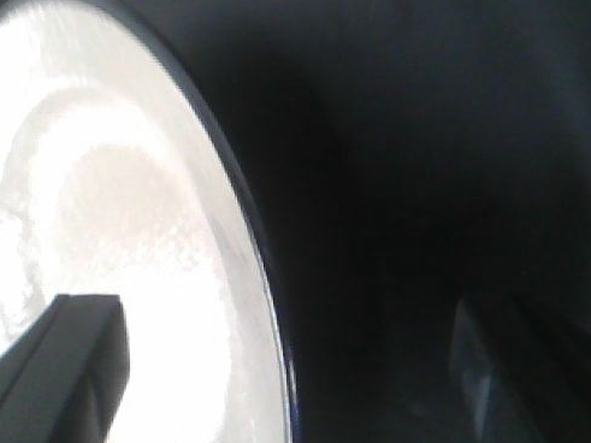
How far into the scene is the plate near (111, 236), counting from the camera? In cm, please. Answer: Looks like 22.4 centimetres.
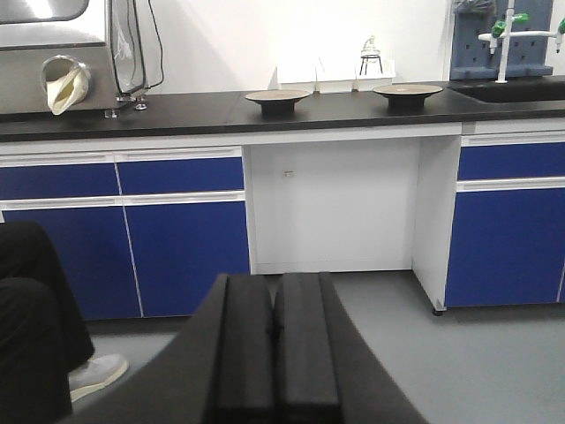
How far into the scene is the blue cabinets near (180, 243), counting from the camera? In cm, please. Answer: Looks like 144.7 centimetres.
